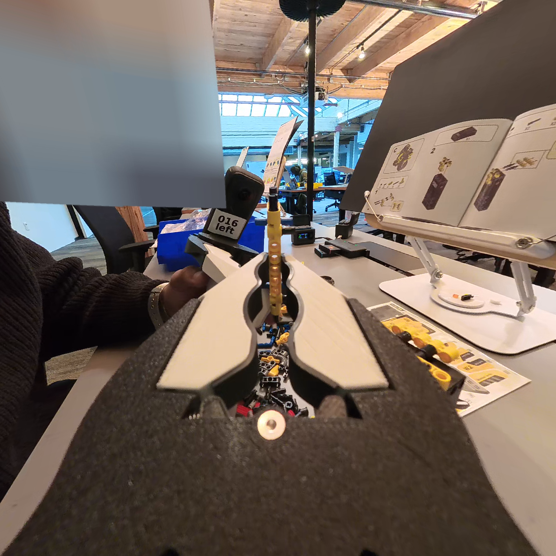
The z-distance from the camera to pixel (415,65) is 413mm.
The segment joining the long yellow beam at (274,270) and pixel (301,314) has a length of 54mm.
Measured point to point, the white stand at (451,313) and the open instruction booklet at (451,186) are 190mm apart.
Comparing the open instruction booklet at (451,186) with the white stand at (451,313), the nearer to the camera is the open instruction booklet.
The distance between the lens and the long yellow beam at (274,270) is 139mm.
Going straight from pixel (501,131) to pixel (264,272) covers 348mm.
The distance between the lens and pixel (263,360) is 287mm.
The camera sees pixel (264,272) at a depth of 123mm.
